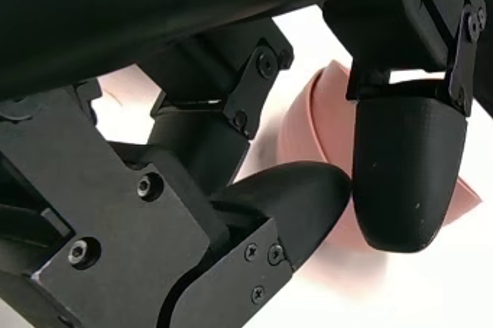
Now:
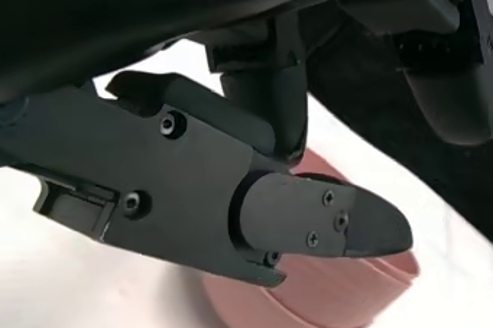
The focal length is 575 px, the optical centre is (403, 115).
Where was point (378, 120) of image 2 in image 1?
hidden
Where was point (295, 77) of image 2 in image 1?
moved
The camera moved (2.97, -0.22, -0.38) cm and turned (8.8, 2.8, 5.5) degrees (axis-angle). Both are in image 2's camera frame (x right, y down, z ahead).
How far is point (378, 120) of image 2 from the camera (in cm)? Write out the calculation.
Match in image 1: hidden, so can't triangulate
Depth by eye ≈ 92.1 cm
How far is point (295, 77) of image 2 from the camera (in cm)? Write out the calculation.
Match in image 1: it moved, so can't triangulate
Depth by eye ≈ 15.1 cm
